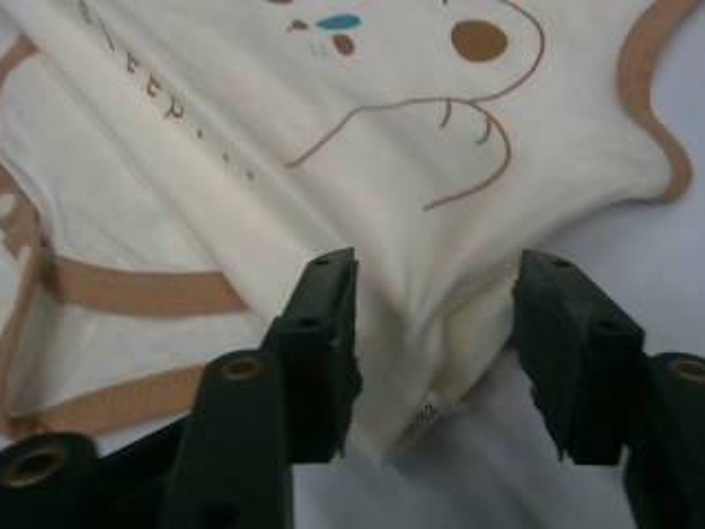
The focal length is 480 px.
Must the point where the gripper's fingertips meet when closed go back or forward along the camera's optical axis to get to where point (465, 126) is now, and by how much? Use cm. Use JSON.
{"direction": "forward", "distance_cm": 3.8}

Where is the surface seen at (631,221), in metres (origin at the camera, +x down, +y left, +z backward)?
(-0.012, -0.078, -0.127)

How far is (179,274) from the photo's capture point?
0.457 ft

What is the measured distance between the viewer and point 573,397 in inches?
2.70

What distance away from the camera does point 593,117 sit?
144mm

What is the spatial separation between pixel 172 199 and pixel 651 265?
0.138m

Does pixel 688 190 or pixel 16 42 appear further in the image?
pixel 16 42

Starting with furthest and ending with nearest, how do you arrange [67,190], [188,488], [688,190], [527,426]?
[67,190], [688,190], [527,426], [188,488]

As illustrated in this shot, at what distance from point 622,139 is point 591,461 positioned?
0.106 m

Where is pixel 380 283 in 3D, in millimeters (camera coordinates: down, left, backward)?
(4, -6, -100)

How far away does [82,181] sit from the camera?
162mm

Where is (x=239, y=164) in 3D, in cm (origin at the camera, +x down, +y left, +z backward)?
(-2.9, 3.2, -13.9)

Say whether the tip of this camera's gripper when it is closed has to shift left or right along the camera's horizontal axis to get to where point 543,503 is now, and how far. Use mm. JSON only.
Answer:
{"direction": "right", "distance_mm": 24}

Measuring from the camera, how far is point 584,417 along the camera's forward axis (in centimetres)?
6.9

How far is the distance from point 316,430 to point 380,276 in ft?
0.120

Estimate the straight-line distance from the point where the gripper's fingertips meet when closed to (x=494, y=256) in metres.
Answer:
0.019

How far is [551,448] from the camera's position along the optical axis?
106 mm

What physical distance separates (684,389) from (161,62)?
0.175m

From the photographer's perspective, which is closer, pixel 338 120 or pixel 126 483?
pixel 126 483

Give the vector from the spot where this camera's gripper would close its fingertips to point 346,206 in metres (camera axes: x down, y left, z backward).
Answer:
(-0.020, 0.019, -0.003)

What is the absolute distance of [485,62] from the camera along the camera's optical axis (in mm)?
162

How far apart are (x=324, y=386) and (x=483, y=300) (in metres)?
0.043

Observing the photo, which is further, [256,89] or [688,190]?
[256,89]

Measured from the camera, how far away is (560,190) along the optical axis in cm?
11.8

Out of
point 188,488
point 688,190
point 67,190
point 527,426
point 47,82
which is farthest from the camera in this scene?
point 47,82

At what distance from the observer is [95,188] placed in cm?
15.9

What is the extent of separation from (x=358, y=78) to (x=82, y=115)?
0.324ft
